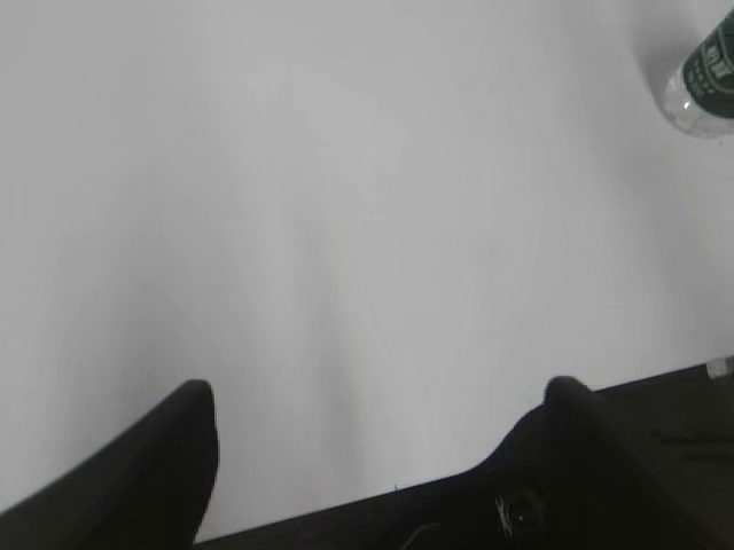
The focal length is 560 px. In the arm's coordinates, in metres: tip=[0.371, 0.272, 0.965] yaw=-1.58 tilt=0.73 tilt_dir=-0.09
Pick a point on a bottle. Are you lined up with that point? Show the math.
Bottle: pixel (700, 91)
Where the gripper would land if lowered straight down: (345, 450)
Offset right in the image ≈ 0.210 m
Offset up in the image ≈ 0.213 m
Image right, in the arm's axes = (cos(yaw), sin(yaw)) = (cos(-1.58), sin(-1.58)) = (-0.009, -1.000)
Image up, in the arm's axes = (-sin(yaw), cos(yaw)) = (1.000, -0.009)
Move = offset right × image right + offset up × image up = 0.210 × (-0.009, -1.000) + 0.213 × (1.000, -0.009) = (0.211, -0.212) m
Target = tip + move = (0.371, 0.272) + (0.211, -0.212) = (0.582, 0.060) m
Length of the move = √(0.211² + (-0.212)²) = 0.299 m
Lined up (within 0.02 m)? 0.299 ≥ 0.02, so no
